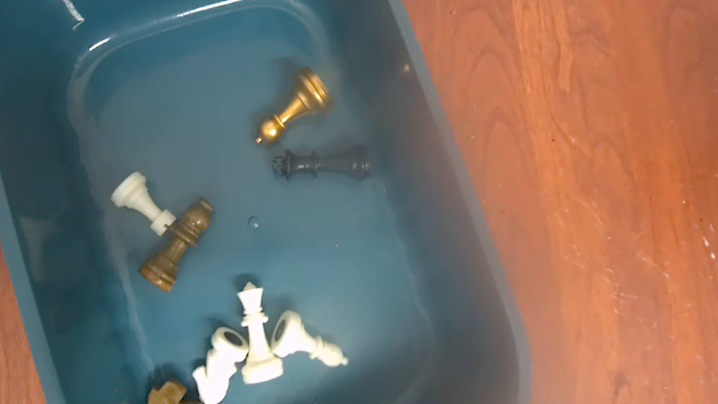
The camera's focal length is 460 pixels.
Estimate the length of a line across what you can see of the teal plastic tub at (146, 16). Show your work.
Physical size ≈ 16.5 cm
Opposite edges: (18, 303), (462, 166)
Apparent size = sqrt((462 - 18)^2 + (303 - 166)^2) = 465 px
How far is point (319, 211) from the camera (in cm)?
23.3
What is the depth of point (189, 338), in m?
0.217
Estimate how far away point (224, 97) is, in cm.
23.6
